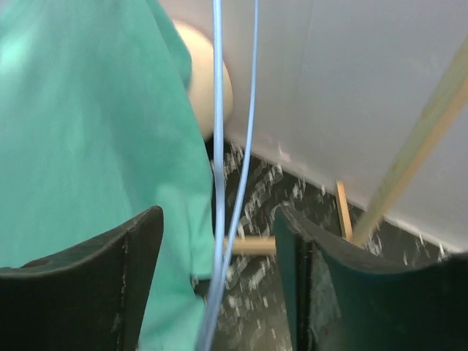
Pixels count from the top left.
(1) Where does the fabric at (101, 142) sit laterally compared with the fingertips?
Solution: 12.6 cm to the left
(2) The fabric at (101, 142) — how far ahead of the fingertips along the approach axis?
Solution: 13.5 cm
